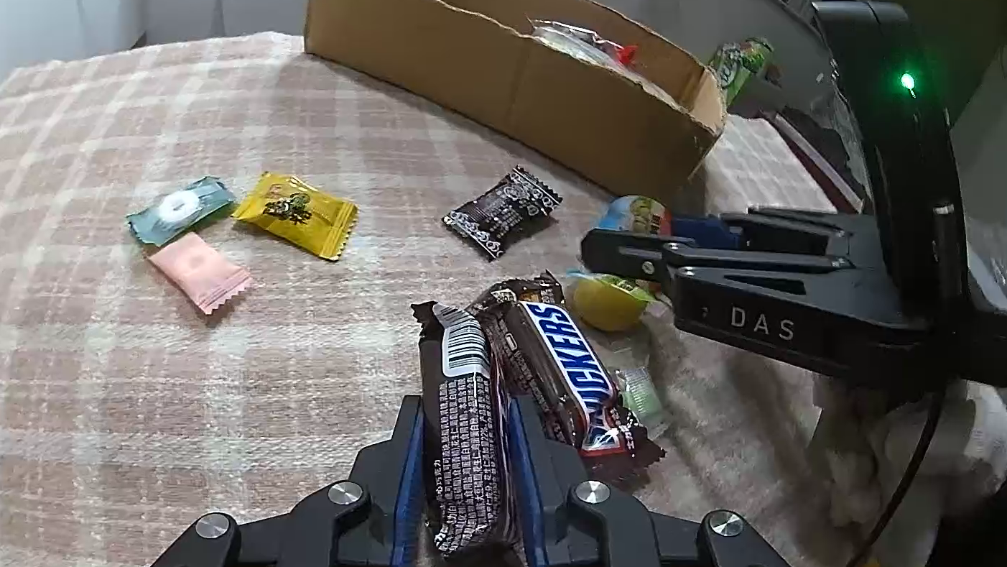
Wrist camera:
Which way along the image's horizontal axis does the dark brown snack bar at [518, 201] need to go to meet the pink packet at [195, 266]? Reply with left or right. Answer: Left.
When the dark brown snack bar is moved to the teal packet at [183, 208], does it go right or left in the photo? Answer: Left.
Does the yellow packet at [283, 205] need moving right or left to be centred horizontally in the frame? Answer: Right.
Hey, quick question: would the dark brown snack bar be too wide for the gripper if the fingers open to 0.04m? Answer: No.
